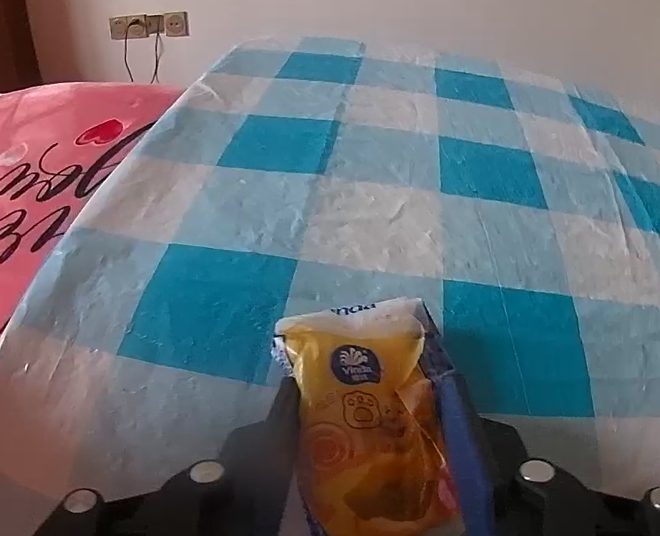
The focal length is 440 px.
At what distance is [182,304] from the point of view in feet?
0.510

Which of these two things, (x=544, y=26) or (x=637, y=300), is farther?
(x=544, y=26)

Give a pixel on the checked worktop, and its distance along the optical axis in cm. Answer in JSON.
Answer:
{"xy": [523, 184], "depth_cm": 21.2}

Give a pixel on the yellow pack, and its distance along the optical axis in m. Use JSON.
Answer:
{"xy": [373, 441], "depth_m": 0.102}

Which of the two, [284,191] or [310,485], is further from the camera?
[284,191]

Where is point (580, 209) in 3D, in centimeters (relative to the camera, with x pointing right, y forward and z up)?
(12.9, 20.0, 3.1)

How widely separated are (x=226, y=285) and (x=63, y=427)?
0.263 ft

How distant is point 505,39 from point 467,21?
12.7 centimetres

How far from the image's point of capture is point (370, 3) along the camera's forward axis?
1.136m

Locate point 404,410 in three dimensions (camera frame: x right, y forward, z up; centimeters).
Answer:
(1.9, 10.7, -3.6)

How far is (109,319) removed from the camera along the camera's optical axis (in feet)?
0.490

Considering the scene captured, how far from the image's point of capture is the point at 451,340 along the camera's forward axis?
14.7 centimetres

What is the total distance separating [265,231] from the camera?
0.181 metres

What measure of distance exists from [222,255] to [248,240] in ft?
0.044

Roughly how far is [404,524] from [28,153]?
21.19 inches

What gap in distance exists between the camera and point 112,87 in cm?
52.1

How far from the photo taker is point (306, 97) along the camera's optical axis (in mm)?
265

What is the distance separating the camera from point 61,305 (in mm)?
152

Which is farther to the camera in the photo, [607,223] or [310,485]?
[607,223]
